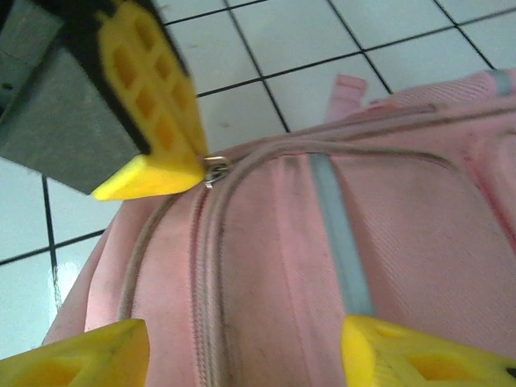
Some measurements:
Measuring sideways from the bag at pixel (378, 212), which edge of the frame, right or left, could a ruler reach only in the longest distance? left
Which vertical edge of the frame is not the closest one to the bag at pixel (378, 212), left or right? left
